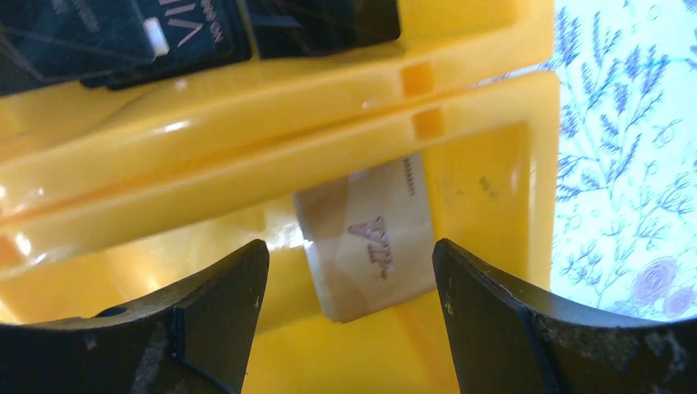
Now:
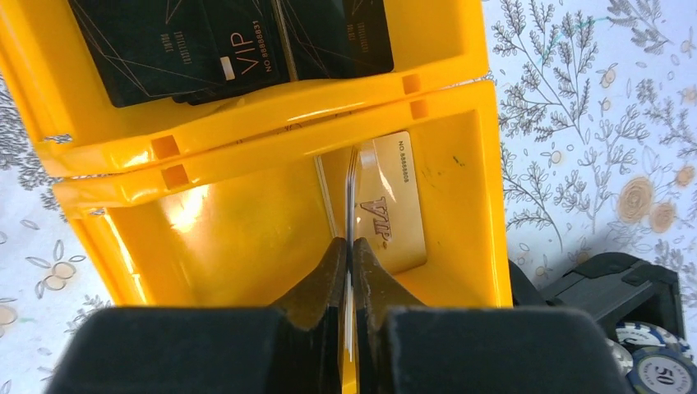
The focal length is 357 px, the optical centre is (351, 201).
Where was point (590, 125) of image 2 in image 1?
[627, 190]
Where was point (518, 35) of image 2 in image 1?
[566, 66]
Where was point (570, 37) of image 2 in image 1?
[632, 77]
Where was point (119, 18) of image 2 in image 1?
out of view
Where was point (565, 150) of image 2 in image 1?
[589, 215]
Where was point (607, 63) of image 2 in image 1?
[670, 118]
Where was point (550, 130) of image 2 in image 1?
[576, 190]
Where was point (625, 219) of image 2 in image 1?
[637, 299]
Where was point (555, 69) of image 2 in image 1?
[602, 116]
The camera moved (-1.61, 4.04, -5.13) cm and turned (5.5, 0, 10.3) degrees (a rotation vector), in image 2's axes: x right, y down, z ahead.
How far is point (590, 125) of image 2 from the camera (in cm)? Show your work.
Match in image 1: (627, 190)
Lens distortion: small
Without the rotation = (627, 190) rotated by (-5.5, 0, -10.3) degrees = (622, 175)
Disparity in y = 175 - 125 = 50 px
Pixels from centre = 175 - 201 = -26 px
Depth = (focal length * move down - pixels from centre * move ahead) / disparity = (357 * 4.04 - (-26) * (-5.13)) / 50 = (1442.28 - 133.38) / 50 = 1308.9 / 50 = 26.2 cm
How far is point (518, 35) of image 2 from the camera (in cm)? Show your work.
Match in image 1: (566, 66)
Lens distortion: small
Without the rotation = (566, 66) rotated by (-5.5, 0, -10.3) degrees = (535, 69)
Disparity in y = 69 - 35 = 34 px
Pixels from centre = 69 - 201 = -132 px
Depth = (focal length * move down - pixels from centre * move ahead) / disparity = (357 * 4.04 - (-132) * (-5.13)) / 34 = (1442.28 - 677.16) / 34 = 765.12 / 34 = 22.5 cm
